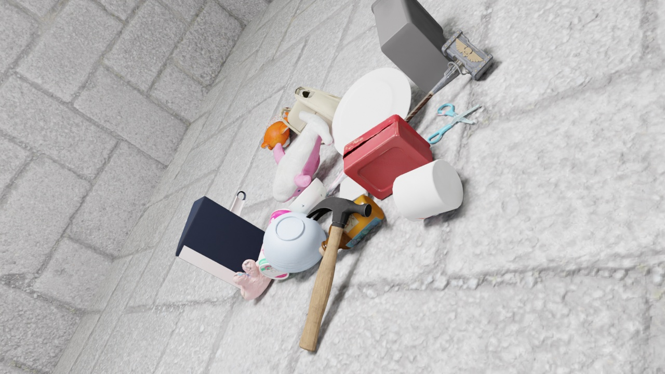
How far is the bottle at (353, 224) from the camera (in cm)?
101.4
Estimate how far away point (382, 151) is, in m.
0.96
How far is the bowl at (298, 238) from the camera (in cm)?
109.4
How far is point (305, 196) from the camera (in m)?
1.15
